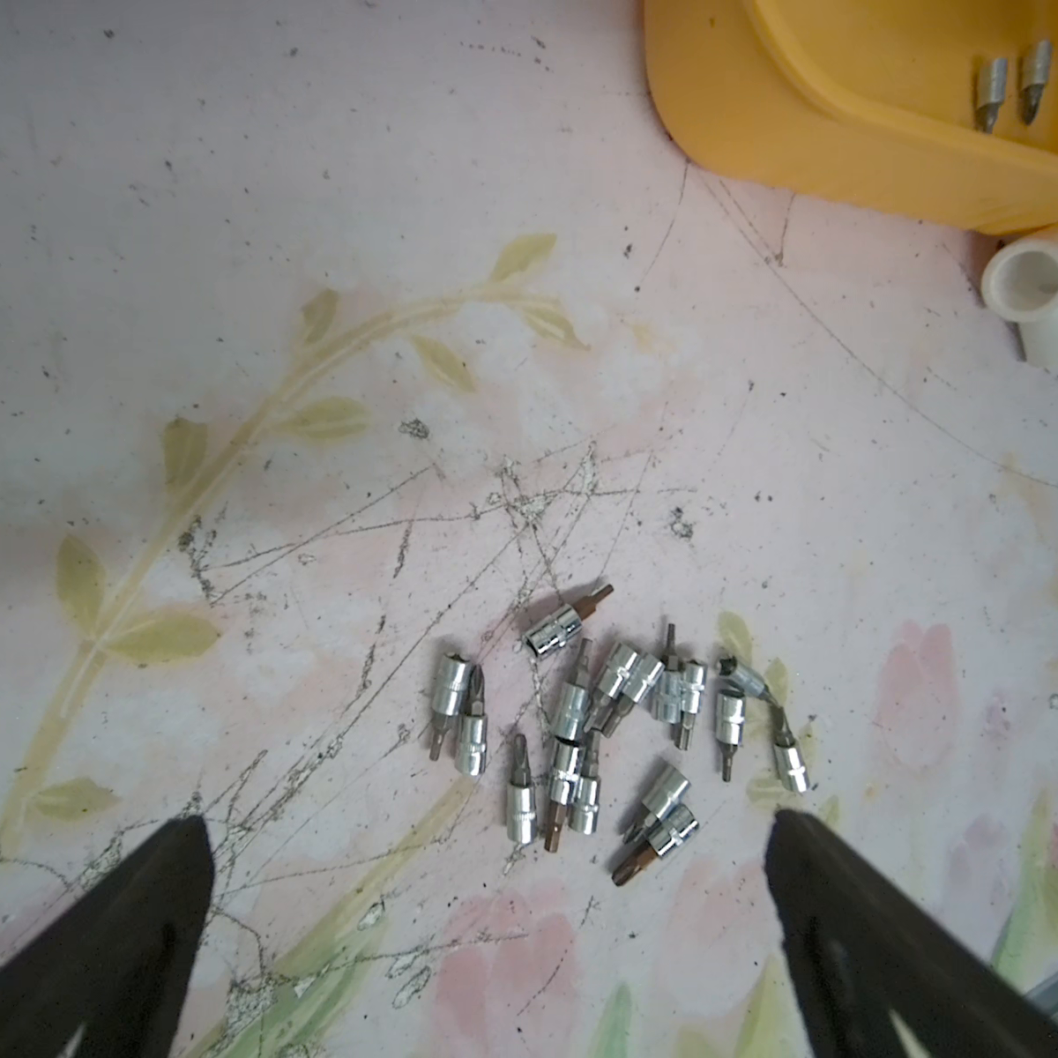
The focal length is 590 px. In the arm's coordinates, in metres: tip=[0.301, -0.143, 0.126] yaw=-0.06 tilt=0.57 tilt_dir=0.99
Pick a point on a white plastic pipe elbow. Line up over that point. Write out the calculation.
White plastic pipe elbow: at (1055, 284)
Spot straight below the gripper: (390, 684)
Gap right in the picture ≈ 0.282 m
Gap up in the picture ≈ 0.145 m
Picture right, in the arm's axes = (cos(yaw), sin(yaw)) = (cos(-0.06), sin(-0.06)) = (0.998, -0.060)
Picture up, in the arm's axes = (-sin(yaw), cos(yaw)) = (0.060, 0.998)
Move = gap right × picture right + gap up × picture up = 0.282 × (0.998, -0.060) + 0.145 × (0.060, 0.998) = (0.290, 0.128) m
Target = tip + move = (0.301, -0.143) + (0.290, 0.128) = (0.591, -0.015) m
Distance to move = √(0.290² + 0.128²) = 0.317 m
Lined up already (within 0.02 m)? 0.317 ≥ 0.02, so no
